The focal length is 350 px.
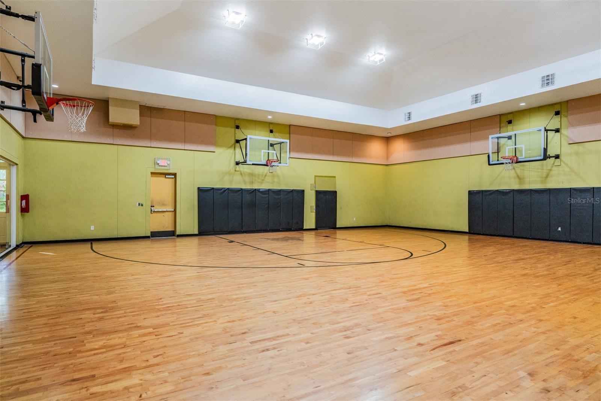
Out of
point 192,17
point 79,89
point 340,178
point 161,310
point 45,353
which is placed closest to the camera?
point 45,353

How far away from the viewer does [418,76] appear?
11.5 m

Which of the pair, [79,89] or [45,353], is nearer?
[45,353]

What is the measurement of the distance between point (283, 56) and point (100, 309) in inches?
328

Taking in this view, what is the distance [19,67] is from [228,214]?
7.21 metres

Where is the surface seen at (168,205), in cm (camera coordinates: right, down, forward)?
(-462, 16, 1227)

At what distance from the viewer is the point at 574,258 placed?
25.5 feet

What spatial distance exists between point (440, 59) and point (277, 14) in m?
5.22

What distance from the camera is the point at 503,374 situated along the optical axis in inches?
101

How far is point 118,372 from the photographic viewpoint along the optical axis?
2584 millimetres

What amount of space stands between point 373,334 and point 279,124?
11.9 meters

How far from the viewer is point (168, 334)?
335 cm

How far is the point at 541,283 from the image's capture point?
5.45m

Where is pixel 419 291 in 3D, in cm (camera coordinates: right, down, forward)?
(167, 127, 492)

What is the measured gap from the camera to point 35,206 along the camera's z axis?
10094mm

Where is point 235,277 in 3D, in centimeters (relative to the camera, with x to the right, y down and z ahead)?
(-108, 127, 580)

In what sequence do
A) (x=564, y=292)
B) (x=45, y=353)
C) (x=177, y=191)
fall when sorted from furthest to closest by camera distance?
(x=177, y=191)
(x=564, y=292)
(x=45, y=353)

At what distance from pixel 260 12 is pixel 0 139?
6211mm

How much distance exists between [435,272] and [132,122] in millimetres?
9673

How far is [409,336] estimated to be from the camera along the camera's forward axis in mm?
3303

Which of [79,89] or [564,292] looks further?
[79,89]

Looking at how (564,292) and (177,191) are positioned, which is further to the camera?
(177,191)

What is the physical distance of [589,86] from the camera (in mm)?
9461
